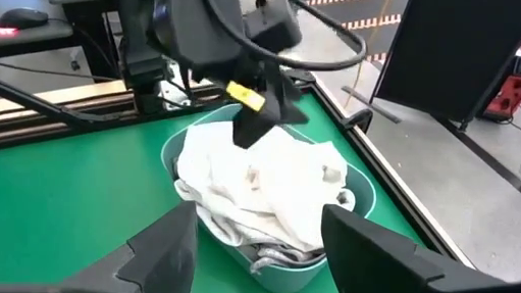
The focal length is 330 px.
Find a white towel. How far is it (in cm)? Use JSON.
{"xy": [261, 188], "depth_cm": 40.3}
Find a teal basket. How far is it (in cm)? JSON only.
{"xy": [283, 280], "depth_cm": 39.5}
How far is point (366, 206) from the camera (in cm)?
41.3
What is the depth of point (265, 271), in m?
0.386
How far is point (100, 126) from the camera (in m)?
0.688
